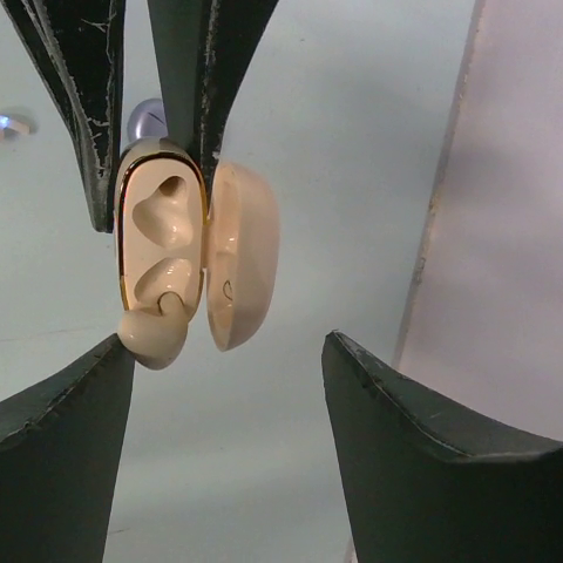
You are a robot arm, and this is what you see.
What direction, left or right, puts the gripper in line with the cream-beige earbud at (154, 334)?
Looks like left.
